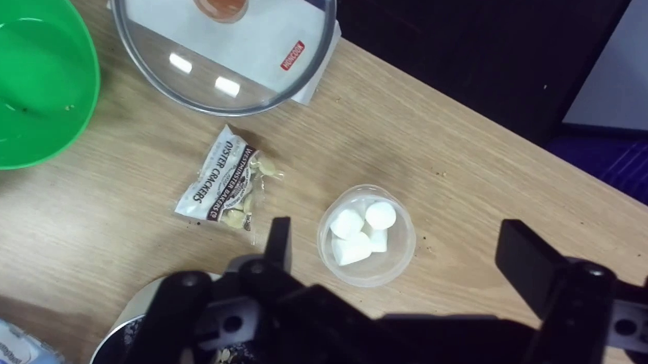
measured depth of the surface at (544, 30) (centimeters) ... 110.5
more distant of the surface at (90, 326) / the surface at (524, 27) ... surface at (524, 27)
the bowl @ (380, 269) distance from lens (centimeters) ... 37.6
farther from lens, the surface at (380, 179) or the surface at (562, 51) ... surface at (562, 51)
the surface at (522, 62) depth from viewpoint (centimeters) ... 111.9
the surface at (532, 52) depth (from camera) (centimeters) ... 111.6
